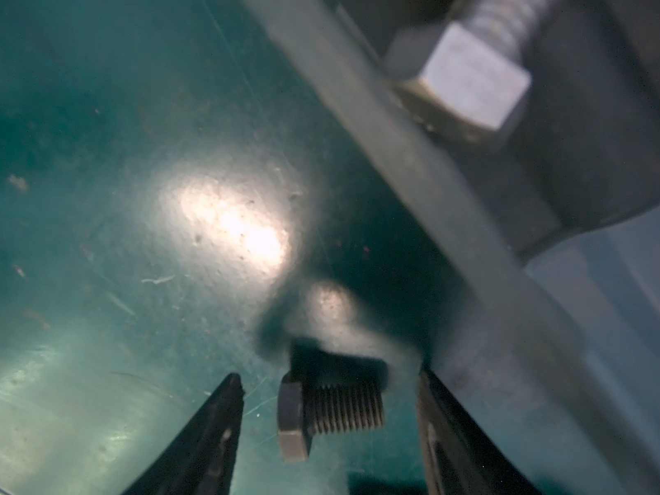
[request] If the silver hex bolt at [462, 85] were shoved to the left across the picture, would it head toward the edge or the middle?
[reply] The middle.
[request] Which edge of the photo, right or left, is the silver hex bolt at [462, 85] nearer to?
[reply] Right.
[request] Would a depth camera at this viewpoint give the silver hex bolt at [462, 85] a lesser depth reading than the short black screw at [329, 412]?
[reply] Yes.
